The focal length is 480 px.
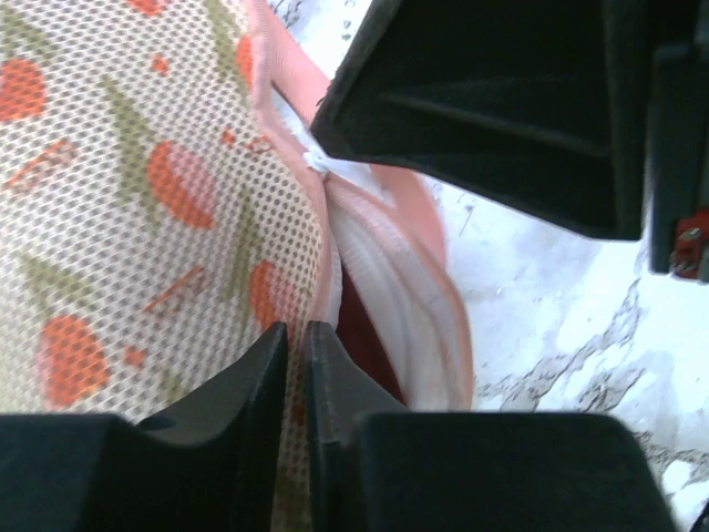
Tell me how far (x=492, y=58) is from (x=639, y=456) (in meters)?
0.069

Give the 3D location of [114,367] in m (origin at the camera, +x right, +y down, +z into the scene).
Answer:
(-0.063, 0.027, 0.121)

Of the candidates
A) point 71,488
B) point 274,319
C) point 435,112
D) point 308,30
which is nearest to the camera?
point 71,488

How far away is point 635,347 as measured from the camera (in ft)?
0.735

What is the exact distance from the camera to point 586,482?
32 mm

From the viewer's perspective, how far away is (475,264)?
219 mm

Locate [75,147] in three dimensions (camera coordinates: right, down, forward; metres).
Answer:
(-0.080, -0.034, 0.132)

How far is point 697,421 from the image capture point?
221 mm

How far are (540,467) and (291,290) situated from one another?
0.120m

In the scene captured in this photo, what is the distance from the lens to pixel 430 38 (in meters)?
0.084

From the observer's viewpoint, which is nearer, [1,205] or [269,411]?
[269,411]

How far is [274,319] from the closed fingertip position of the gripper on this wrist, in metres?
0.009

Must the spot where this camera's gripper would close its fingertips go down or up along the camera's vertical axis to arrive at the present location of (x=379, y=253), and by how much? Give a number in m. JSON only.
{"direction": "up", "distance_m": 0.025}

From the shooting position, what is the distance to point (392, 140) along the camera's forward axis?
0.113 meters

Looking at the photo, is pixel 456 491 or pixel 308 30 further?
pixel 308 30

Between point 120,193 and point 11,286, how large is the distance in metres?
0.038

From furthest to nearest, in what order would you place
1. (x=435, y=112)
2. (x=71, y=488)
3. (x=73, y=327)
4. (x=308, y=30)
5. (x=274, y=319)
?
(x=308, y=30)
(x=274, y=319)
(x=73, y=327)
(x=435, y=112)
(x=71, y=488)

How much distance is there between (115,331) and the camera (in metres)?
0.123

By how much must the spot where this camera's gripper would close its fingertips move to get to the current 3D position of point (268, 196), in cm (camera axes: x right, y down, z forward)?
(-1.0, -4.3, 0.6)

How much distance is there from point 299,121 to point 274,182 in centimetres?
5.8

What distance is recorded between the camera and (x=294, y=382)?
0.135 meters

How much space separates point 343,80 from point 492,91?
0.030m

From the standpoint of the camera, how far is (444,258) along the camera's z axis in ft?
0.699

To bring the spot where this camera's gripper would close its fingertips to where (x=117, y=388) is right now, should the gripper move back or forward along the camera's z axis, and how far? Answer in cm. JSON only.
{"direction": "back", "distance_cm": 2.8}

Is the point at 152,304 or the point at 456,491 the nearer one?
the point at 456,491

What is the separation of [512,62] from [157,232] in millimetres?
100

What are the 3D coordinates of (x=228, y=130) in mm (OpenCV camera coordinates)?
(-42, -45, 156)
